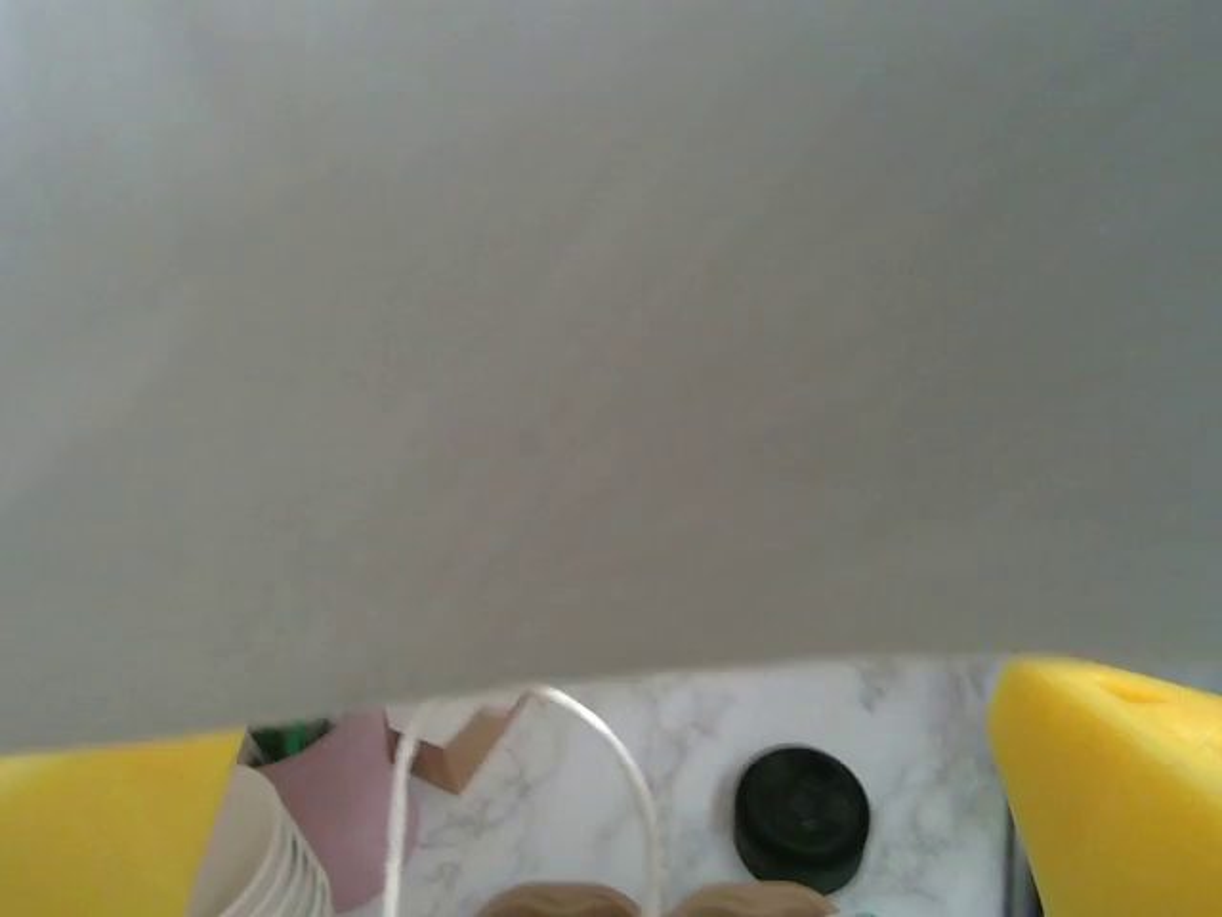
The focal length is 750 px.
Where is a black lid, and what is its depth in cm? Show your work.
Pixel: (799, 803)
Edge pixels: (735, 803), (868, 831)
Span in pixels = √((868 - 735)² + (831 - 803)²) = 136 px
Actual span ≈ 8.5 cm
Distance from the camera = focal length × actual span / span in pixels = 750 × 8.5 / 136 = 46.9 cm
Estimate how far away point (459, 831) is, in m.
0.53
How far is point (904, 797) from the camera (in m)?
0.53
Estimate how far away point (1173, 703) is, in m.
0.08
